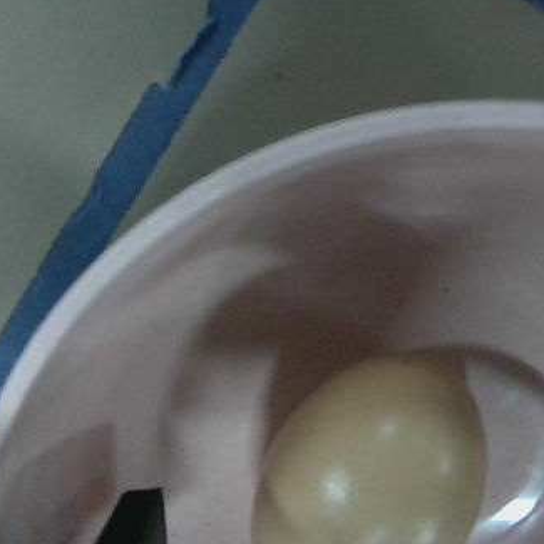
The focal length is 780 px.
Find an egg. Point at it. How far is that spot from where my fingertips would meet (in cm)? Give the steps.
Where the fingertips would meet: at (396, 507), depth ≈ 16.0 cm
Egg: at (367, 502), depth ≈ 14.4 cm
Ahead = object depth - fingertip depth = 14.4 - 16.0 = -1.6 cm
Right of the fingertips ≈ -0.7 cm
Down from the fingertips ≈ -0.7 cm
Total distance = sqrt(ahead^2 + right^2 + down^2) = sqrt((-1.6)^2 + (-0.7)^2 + (-0.7)^2) = 1.9 cm
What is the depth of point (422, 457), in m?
0.143
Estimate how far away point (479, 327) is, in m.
0.167
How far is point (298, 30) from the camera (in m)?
0.165
